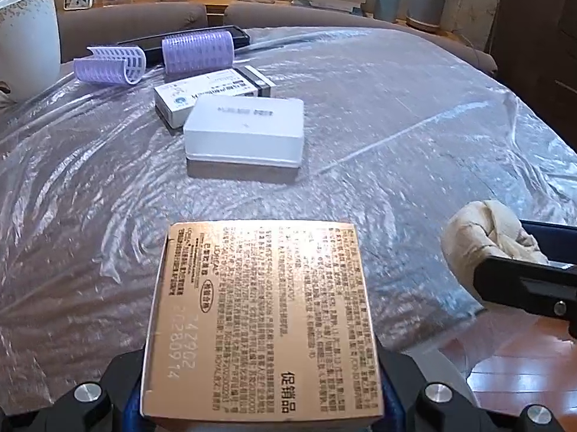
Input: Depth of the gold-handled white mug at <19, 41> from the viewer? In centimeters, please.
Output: 25.0 cm
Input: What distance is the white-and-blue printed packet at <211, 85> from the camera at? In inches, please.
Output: 11.0 in
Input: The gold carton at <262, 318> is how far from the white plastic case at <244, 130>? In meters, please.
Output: 0.167 m
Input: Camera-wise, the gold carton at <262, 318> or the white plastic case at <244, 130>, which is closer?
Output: The gold carton
